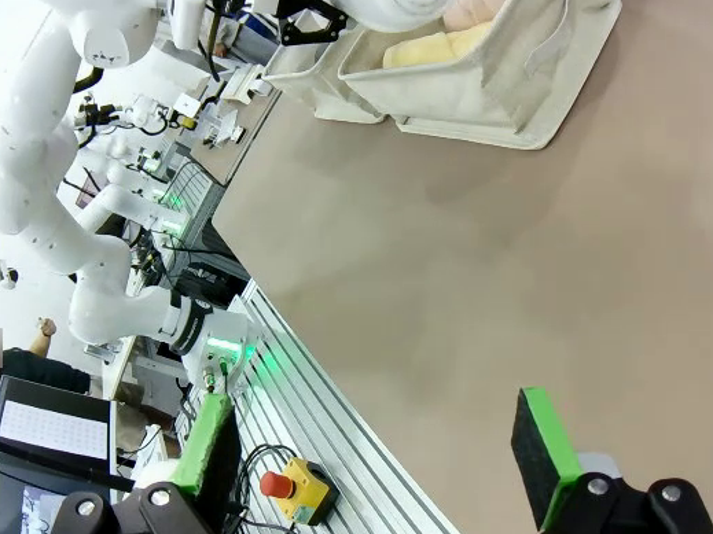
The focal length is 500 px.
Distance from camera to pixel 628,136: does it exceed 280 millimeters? yes
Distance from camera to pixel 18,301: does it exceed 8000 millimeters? no
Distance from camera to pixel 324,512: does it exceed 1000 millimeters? no
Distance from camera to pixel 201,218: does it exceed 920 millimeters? yes
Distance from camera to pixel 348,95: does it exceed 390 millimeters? yes
